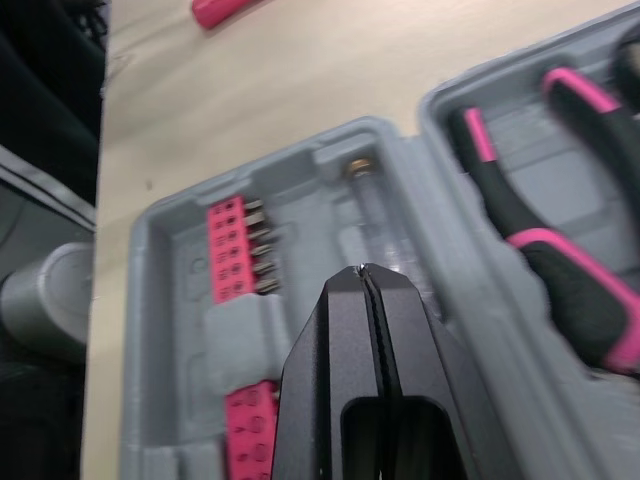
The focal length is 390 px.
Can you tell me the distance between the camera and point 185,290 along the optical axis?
16.3 centimetres

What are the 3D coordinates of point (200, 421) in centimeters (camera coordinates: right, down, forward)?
(-4.2, 6.1, 13.3)

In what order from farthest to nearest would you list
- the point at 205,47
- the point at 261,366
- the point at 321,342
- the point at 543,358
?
the point at 205,47
the point at 261,366
the point at 543,358
the point at 321,342

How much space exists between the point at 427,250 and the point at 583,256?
0.143ft

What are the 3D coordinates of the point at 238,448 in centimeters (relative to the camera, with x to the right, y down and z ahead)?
(-2.5, 6.1, 11.6)

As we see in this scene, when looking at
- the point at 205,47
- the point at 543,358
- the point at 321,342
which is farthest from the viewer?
the point at 205,47

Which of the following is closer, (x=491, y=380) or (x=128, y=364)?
(x=491, y=380)

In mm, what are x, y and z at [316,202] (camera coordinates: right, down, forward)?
(-3, -16, 163)

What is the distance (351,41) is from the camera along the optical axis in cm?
22.2

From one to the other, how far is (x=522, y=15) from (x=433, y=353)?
0.200 m

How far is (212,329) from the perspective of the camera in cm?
13.5

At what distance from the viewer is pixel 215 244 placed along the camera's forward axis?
0.155 meters

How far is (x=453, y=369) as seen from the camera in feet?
0.205

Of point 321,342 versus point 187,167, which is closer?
point 321,342

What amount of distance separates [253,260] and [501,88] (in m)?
0.119

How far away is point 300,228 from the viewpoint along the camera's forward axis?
15.9cm

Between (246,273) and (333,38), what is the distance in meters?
0.159

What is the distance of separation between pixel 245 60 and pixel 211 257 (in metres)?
0.151

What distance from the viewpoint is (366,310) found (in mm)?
72

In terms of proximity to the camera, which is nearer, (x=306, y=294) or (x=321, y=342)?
(x=321, y=342)

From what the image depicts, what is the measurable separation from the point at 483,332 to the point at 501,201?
4.5cm

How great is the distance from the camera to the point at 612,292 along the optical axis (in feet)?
0.339

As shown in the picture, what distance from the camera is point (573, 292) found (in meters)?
0.109
